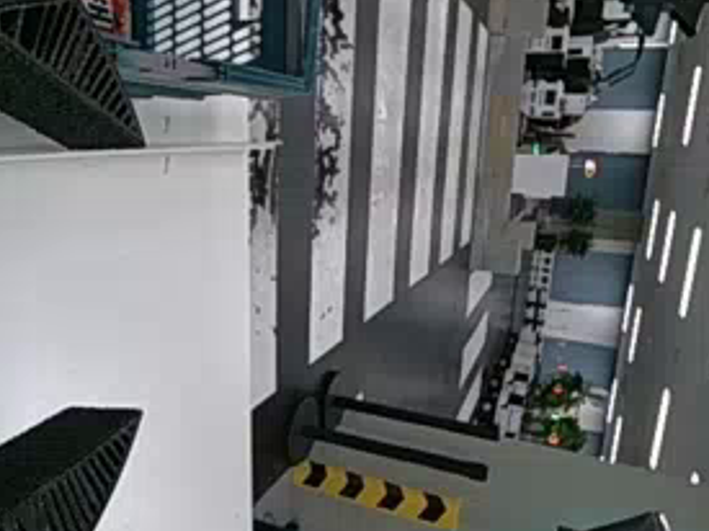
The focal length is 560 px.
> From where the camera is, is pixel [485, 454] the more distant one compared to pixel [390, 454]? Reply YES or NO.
YES
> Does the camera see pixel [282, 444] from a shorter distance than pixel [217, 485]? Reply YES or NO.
NO
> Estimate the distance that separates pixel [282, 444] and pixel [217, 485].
6.4 feet
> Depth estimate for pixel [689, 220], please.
27.3 feet
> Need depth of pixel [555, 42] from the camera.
27.4 feet
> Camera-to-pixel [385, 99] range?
10.6 feet
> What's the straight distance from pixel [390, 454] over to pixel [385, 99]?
6.4 feet
